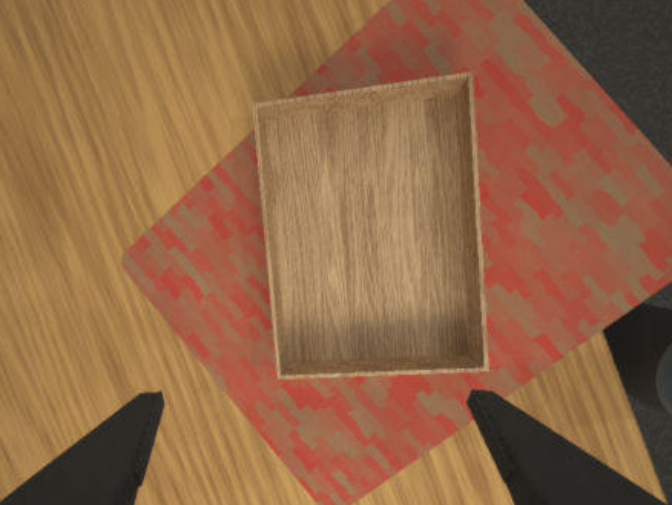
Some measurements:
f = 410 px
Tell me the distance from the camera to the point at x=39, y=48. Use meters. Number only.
0.370
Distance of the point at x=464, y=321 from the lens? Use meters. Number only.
0.368
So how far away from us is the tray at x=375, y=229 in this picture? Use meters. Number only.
0.367
